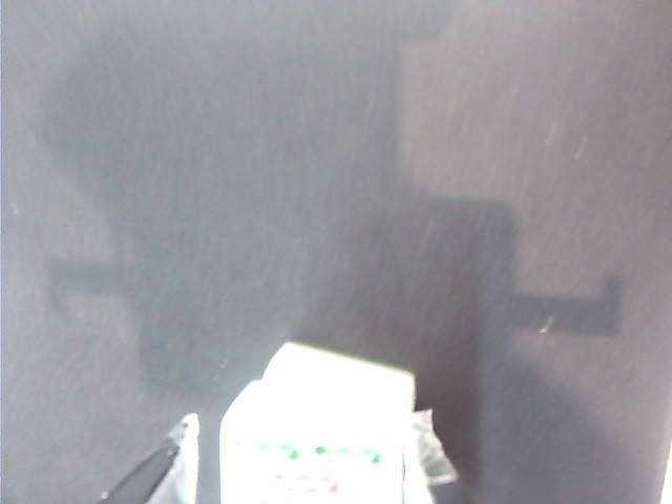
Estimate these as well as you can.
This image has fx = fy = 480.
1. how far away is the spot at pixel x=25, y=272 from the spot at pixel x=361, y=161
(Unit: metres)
0.126 m.
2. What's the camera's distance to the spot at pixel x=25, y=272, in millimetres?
170 mm.
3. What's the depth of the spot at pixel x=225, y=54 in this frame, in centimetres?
15.2 cm.
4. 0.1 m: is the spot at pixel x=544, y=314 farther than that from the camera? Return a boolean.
True
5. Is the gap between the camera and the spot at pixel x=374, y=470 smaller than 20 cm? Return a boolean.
True
